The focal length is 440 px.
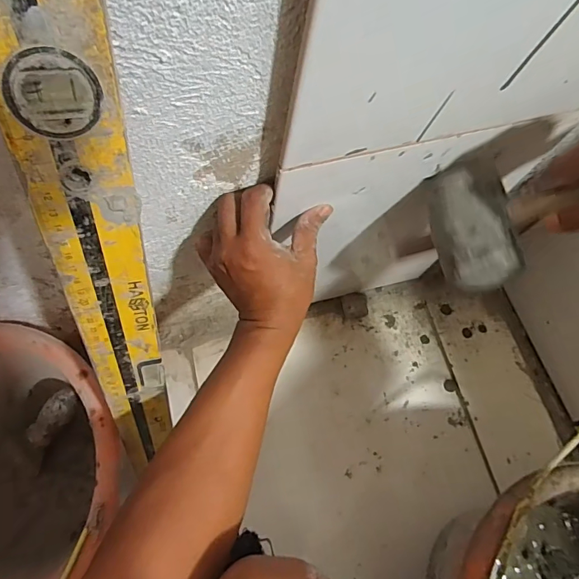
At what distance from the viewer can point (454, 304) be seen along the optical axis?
2.287 ft

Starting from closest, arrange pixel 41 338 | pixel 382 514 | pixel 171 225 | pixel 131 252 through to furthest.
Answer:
1. pixel 131 252
2. pixel 171 225
3. pixel 41 338
4. pixel 382 514

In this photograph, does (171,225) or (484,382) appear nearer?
(171,225)

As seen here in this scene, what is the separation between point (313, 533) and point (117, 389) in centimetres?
35.8

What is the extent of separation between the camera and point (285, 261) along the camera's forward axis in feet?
1.110

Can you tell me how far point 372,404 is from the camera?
2.071 ft

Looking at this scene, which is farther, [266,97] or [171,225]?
[171,225]

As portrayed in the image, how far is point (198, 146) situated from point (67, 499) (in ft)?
1.671

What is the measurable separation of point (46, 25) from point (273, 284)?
0.227 m

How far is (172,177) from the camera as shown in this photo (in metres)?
0.306

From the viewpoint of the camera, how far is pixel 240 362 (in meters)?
0.328

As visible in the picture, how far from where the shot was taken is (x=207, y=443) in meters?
0.290

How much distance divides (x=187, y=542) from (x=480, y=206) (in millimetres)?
308

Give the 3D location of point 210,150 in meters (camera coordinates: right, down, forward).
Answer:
(-0.054, -0.094, 0.292)

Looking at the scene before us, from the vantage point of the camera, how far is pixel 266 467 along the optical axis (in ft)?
1.892

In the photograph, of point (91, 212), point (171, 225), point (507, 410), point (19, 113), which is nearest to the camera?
point (19, 113)

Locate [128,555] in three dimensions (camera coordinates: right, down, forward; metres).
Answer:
(-0.091, 0.149, 0.245)

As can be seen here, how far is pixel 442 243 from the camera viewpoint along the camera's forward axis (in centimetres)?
37.5

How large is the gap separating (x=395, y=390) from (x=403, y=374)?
0.082ft

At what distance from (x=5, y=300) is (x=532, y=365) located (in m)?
0.680

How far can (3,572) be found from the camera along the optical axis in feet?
1.581

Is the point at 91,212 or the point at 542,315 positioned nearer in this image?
the point at 91,212

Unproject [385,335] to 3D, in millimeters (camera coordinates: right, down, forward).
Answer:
(134, 65, 665)
